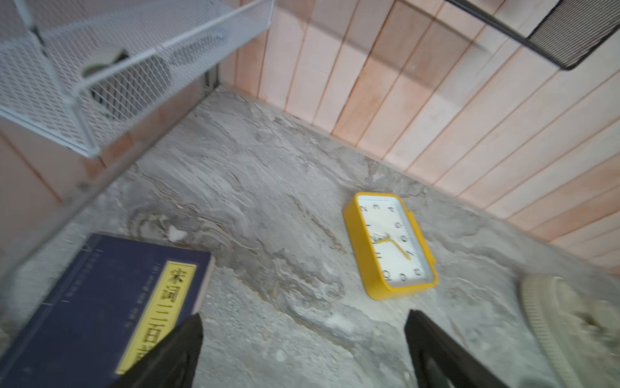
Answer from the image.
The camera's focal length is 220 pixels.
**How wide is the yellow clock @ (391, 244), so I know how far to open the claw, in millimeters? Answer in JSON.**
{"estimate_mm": 111}

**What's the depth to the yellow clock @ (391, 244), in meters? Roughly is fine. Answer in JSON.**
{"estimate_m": 0.32}

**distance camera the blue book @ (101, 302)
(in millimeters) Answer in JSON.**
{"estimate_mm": 200}

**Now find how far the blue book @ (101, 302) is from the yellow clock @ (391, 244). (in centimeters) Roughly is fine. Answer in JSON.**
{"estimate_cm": 34}

